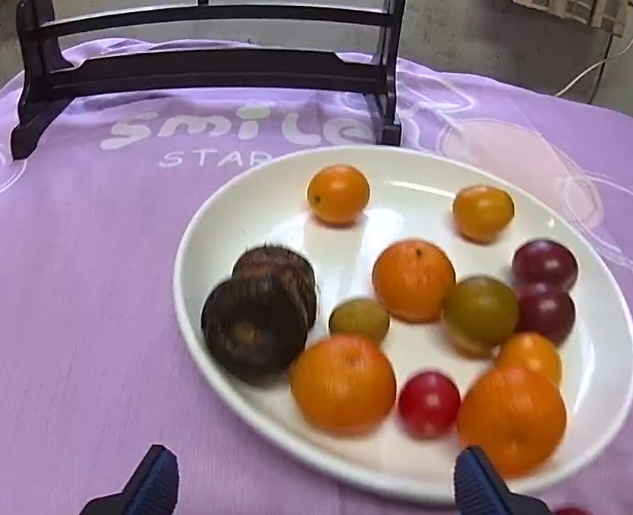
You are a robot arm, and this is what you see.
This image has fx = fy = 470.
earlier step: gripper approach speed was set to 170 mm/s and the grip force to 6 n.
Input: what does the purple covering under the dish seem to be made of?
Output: fabric, like a tablecloth
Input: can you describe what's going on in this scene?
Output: a round white plate holding an assortment of small fruits, mostly orange, dark red and green, sits on a purple cloth with white lettering. a black stand or rack is behind it, and the dark tips of a gripper poke in at the bottom edge.
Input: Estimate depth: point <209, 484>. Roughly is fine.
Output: 18 cm.
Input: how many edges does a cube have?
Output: 12
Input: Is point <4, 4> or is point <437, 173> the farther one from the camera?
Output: Point <4, 4>.
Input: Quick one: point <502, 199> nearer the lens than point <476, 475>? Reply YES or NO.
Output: NO.
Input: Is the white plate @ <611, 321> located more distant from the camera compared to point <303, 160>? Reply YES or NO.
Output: NO.
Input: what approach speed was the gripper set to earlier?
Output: 170 mm/s
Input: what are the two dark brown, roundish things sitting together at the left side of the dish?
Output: they look like water chestnuts
